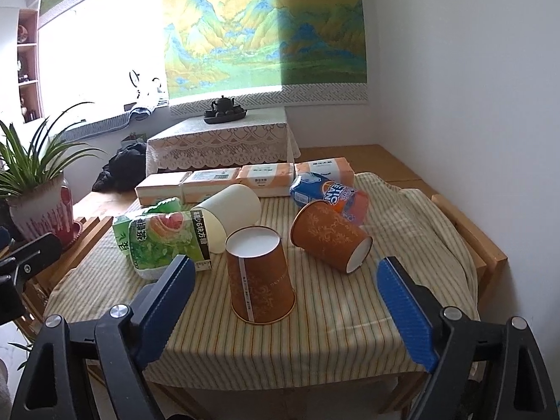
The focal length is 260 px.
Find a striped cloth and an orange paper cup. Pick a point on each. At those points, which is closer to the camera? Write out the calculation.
Striped cloth: pixel (338, 333), depth: about 22.1 cm
Orange paper cup: pixel (320, 229), depth: about 30.2 cm
Comparison: 22.1 < 30.2
Closer to the camera: striped cloth
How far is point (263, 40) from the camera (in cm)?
158.0
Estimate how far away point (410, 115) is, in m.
1.327
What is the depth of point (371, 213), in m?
0.417
